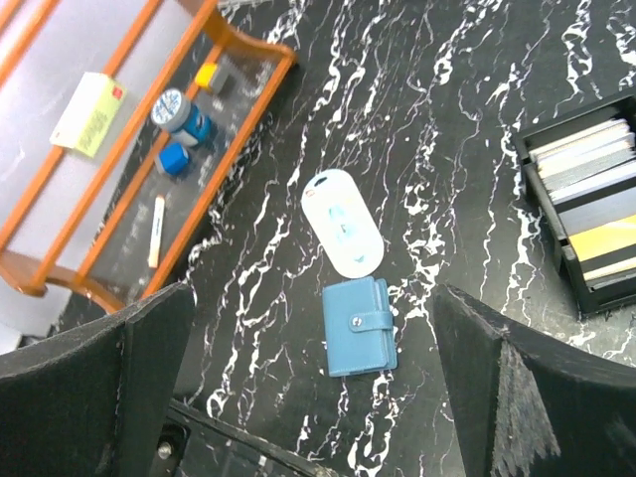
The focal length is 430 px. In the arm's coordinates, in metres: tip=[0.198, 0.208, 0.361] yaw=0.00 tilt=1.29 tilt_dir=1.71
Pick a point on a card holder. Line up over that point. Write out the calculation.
Card holder: at (357, 300)
Where the gripper would land: (467, 376)
Error right in the image ~ -0.112 m
Error up in the image ~ 0.088 m
Image right, in the arm's axes = (cos(yaw), sin(yaw)) = (cos(0.00), sin(0.00)) = (1.000, 0.000)
Image up, in the arm's axes = (-sin(yaw), cos(yaw)) = (0.000, 1.000)
Move = error right * image right + error up * image up = -0.112 * (1.000, 0.000) + 0.088 * (0.000, 1.000) = (-0.112, 0.088) m
Goal = tip + move = (0.198, 0.208) + (-0.112, 0.088) = (0.086, 0.296) m
Distance to move = sqrt((-0.112)**2 + 0.088**2) = 0.142 m
Lined up to begin with (within 0.02 m)? 0.142 >= 0.02, so no
